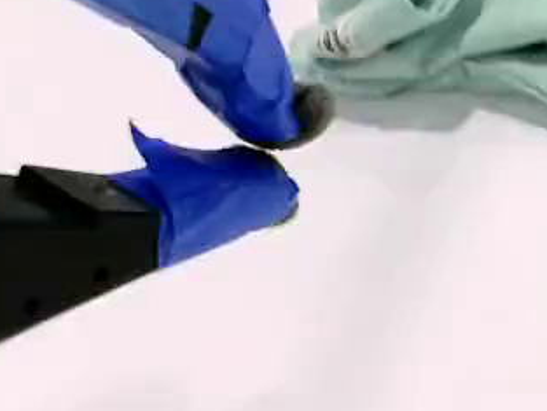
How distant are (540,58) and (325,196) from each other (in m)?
0.075

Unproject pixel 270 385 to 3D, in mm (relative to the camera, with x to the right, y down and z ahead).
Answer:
(-1, 50, 188)

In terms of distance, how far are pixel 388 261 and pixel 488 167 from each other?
0.040 m

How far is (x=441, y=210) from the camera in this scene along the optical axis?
0.197m

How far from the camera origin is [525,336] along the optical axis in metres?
0.168

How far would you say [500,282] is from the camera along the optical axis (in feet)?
0.585

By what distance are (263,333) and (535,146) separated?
0.311 feet

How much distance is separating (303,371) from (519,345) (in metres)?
0.058

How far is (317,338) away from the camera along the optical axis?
7.53 inches

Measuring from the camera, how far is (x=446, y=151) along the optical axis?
0.205 metres

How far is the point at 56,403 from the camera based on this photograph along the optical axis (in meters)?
0.218

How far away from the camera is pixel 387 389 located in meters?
0.175

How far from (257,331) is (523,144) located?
94 millimetres

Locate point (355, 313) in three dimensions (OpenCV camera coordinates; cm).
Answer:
(2.3, 3.0, 19.1)

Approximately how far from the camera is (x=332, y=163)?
221 millimetres

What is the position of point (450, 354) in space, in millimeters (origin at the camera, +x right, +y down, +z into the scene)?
(46, 38, 174)

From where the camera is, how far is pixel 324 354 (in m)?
0.188

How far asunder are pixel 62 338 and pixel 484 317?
139 mm
